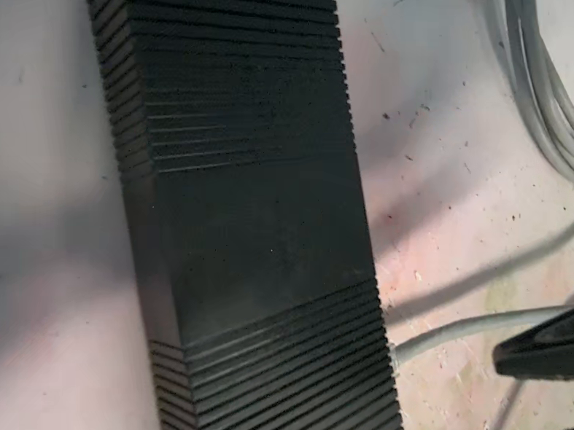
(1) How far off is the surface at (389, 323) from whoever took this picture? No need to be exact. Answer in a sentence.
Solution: Along the camera's viewing axis, the surface at (389, 323) is 20 centimetres out.
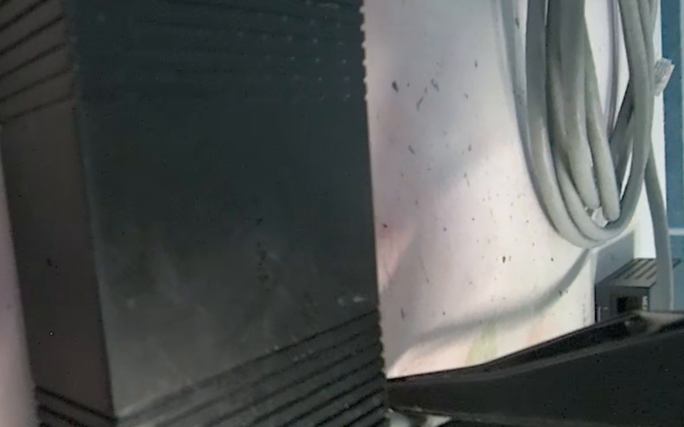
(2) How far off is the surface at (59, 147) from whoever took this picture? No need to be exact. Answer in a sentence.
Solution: Along the camera's viewing axis, the surface at (59, 147) is 8 centimetres out.
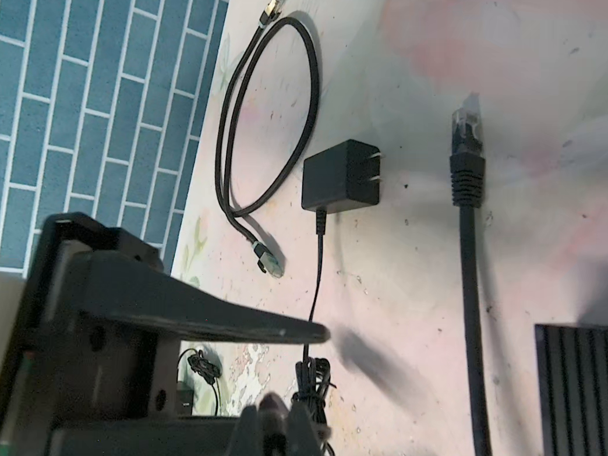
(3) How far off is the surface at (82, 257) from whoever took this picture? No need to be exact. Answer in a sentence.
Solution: Along the camera's viewing axis, the surface at (82, 257) is 11 centimetres out.
